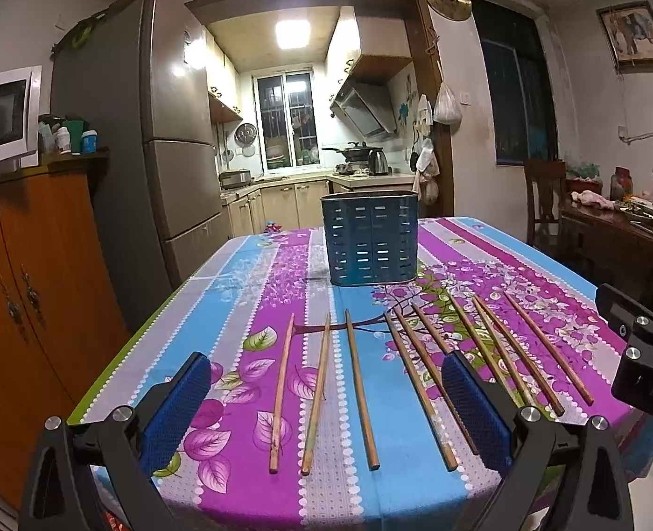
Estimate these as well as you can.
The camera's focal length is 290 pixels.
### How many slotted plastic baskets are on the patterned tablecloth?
There is one slotted basket on the tablecloth.

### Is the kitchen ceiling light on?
Yes, the kitchen ceiling light is on.

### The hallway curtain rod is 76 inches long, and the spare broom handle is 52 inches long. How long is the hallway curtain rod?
The hallway curtain rod is 76 inches long.

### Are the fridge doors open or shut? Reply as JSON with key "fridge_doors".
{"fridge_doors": "shut"}

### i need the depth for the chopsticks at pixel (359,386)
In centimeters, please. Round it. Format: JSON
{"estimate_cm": 26}

